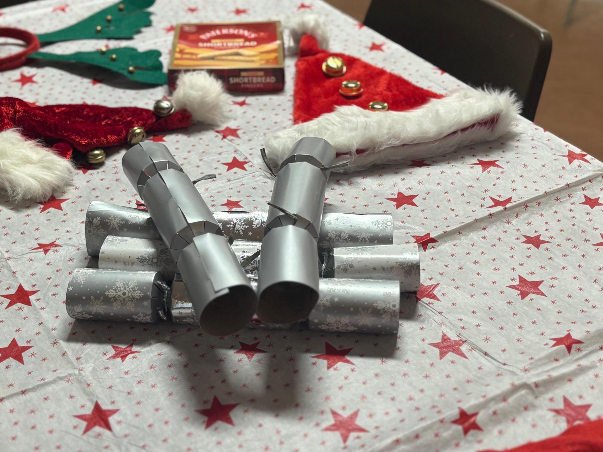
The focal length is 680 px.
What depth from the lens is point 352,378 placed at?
0.68 m

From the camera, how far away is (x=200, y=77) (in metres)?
1.11

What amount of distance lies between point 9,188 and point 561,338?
724mm

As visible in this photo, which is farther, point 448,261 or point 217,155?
point 217,155

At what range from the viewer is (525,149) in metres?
1.05

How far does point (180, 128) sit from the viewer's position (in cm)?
111

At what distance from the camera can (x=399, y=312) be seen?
2.41 ft

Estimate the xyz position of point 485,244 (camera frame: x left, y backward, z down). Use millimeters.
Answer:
(-229, -868, 23)

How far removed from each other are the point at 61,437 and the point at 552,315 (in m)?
0.52

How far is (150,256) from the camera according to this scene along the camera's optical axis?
0.76 meters

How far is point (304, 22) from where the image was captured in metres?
1.28

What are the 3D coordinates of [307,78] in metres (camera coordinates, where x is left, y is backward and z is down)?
(-0.01, -1.20, -0.26)

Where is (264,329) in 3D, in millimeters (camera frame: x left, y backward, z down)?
(40, -736, 111)

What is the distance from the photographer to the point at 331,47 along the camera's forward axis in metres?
1.33

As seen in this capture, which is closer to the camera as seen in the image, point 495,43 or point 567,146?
point 567,146

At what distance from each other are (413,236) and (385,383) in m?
0.25

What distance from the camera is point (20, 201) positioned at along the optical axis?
0.93 metres

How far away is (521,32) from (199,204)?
82 centimetres

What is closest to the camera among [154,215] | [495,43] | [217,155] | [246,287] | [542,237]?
[246,287]

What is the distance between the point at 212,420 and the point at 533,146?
0.67 m

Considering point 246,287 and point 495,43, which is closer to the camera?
point 246,287

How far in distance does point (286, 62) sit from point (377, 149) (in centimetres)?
39

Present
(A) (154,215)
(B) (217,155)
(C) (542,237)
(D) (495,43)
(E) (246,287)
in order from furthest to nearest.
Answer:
1. (D) (495,43)
2. (B) (217,155)
3. (C) (542,237)
4. (A) (154,215)
5. (E) (246,287)
